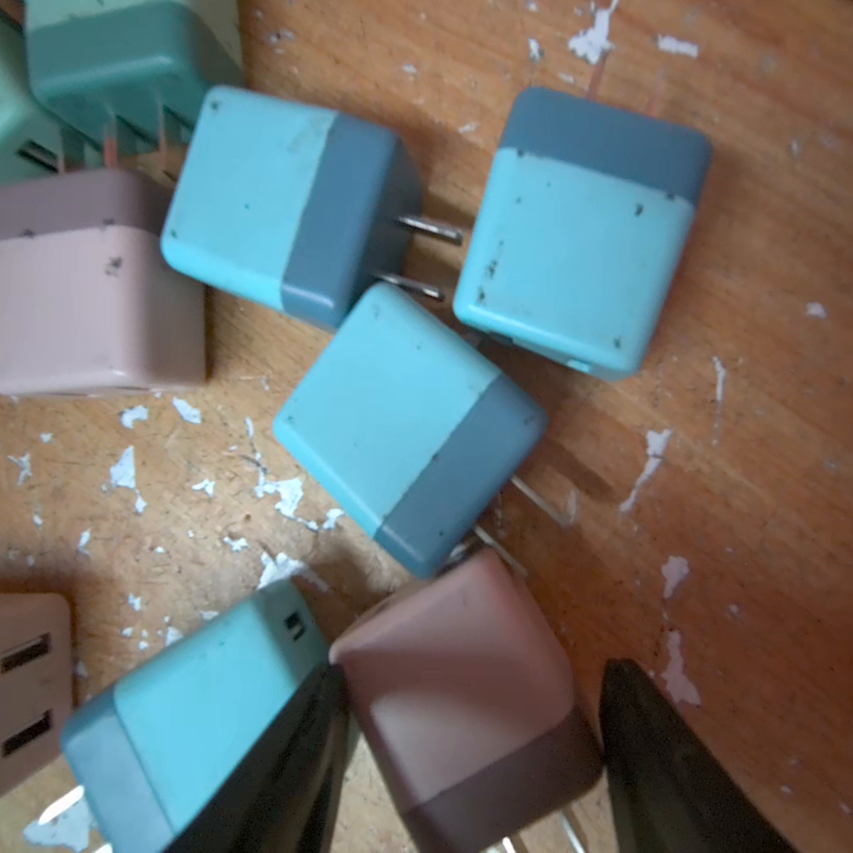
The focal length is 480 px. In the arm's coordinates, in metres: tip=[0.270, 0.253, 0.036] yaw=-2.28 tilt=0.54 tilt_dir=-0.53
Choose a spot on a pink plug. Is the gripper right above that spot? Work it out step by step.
Pink plug: pixel (472, 716)
Spot straight below the gripper: (476, 688)
Offset right in the image: about 0.000 m
Offset up in the image: about 0.001 m
Image right, in the arm's axes = (cos(yaw), sin(yaw)) = (cos(-2.28), sin(-2.28)) = (-0.651, -0.759)
Image up, in the arm's axes = (-sin(yaw), cos(yaw)) = (0.759, -0.651)
Move = offset right * image right + offset up * image up = 0.000 * (-0.651, -0.759) + 0.001 * (0.759, -0.651) = (0.001, -0.001) m
Target = tip + move = (0.270, 0.253) + (0.001, -0.001) = (0.271, 0.252) m
Distance to move = sqrt(0.001^2 + (-0.001)^2) = 0.001 m
Lined up (within 0.02 m)? 0.001 < 0.02, so yes
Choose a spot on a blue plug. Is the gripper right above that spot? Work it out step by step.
Blue plug: pixel (197, 710)
Spot straight below the gripper: (476, 688)
Offset right in the image: about -0.059 m
Offset up in the image: about -0.008 m
Image right, in the arm's axes = (cos(yaw), sin(yaw)) = (cos(-2.28), sin(-2.28)) = (-0.651, -0.759)
Image up, in the arm's axes = (-sin(yaw), cos(yaw)) = (0.759, -0.651)
Move = offset right * image right + offset up * image up = -0.059 * (-0.651, -0.759) + (-0.008) * (0.759, -0.651) = (0.032, 0.050) m
Target = tip + move = (0.270, 0.253) + (0.032, 0.050) = (0.302, 0.303) m
Distance to move = sqrt(0.032^2 + 0.050^2) = 0.059 m
Lined up (within 0.02 m)? 0.059 >= 0.02, so no
